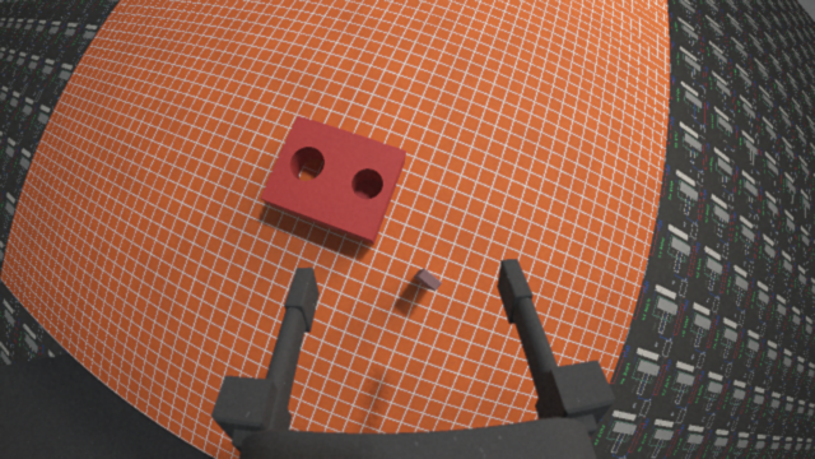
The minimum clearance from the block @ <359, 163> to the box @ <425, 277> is 0.048 metres.
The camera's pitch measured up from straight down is 8 degrees.
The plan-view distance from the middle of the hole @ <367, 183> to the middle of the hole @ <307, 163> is 0.058 metres.
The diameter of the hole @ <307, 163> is 0.032 metres.
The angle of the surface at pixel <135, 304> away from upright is 90 degrees.
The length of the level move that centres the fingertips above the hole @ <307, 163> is 0.130 metres.
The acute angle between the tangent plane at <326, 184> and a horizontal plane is 0 degrees.
